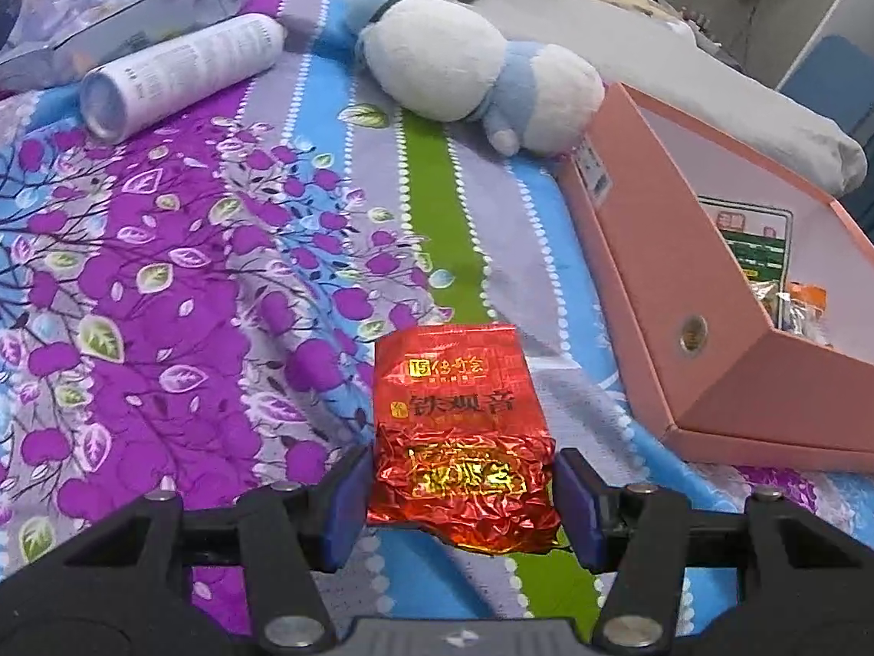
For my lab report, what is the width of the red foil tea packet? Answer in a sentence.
Side to side, the width of the red foil tea packet is about 4.9 centimetres.

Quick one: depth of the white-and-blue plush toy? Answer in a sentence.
Measured from the camera, the white-and-blue plush toy is 45.9 centimetres away.

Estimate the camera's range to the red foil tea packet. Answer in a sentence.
In this image, the depth of the red foil tea packet is roughly 15.7 centimetres.

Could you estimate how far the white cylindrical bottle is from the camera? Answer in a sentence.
From where the picture was taken, the white cylindrical bottle is about 32.3 centimetres away.

